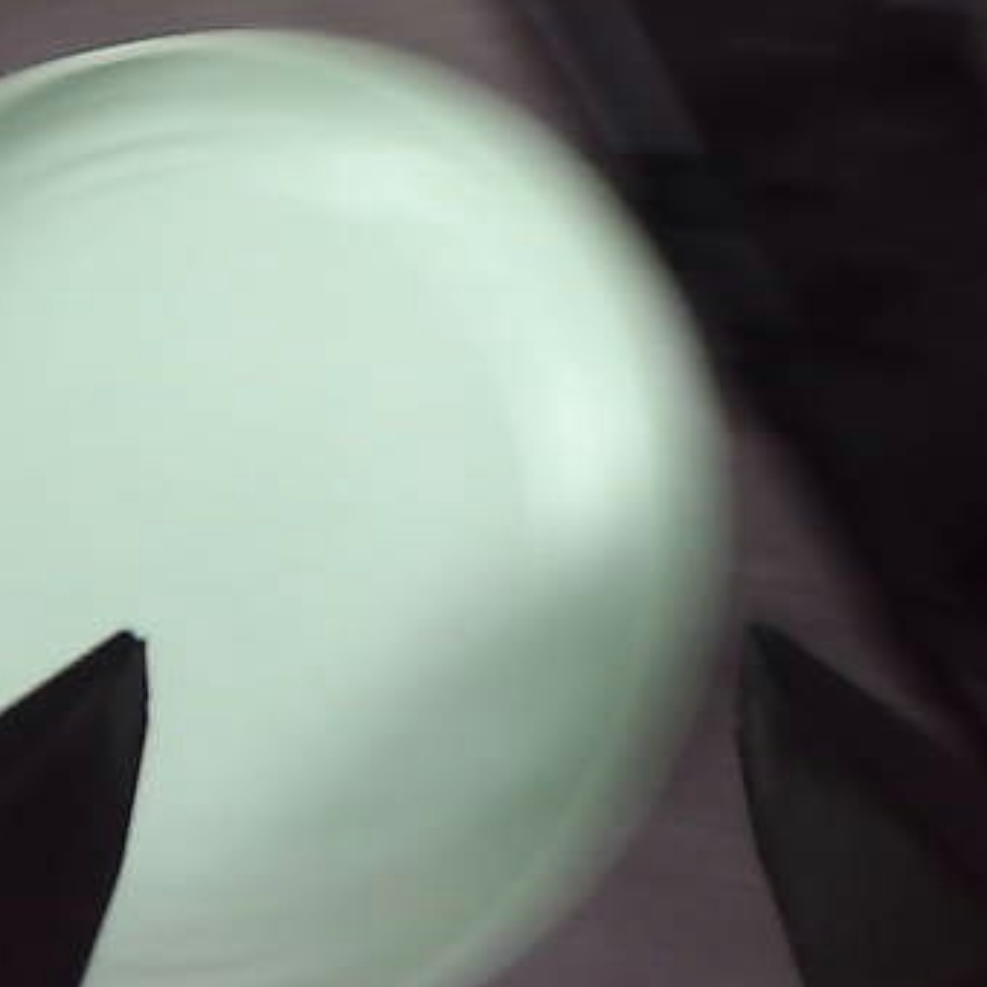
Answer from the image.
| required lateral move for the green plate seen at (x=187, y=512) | left |
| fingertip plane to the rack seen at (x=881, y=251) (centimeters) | 20.7 |
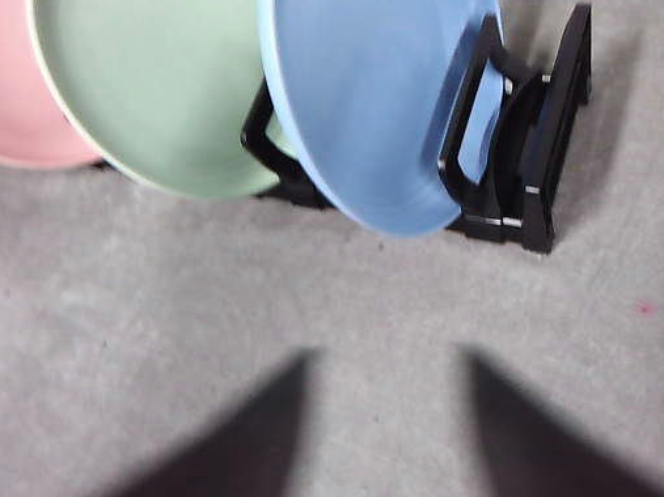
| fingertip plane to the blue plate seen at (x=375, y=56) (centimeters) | 22.2 |
